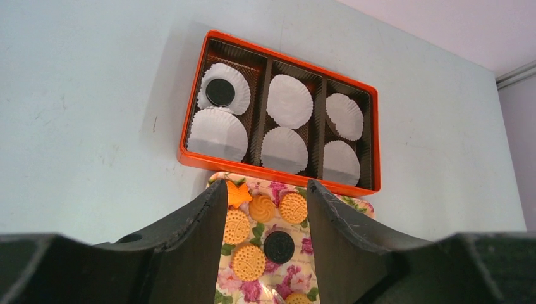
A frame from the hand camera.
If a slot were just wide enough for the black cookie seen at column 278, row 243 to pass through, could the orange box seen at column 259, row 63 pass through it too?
No.

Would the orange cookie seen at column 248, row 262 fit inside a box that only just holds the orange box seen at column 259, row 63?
Yes.

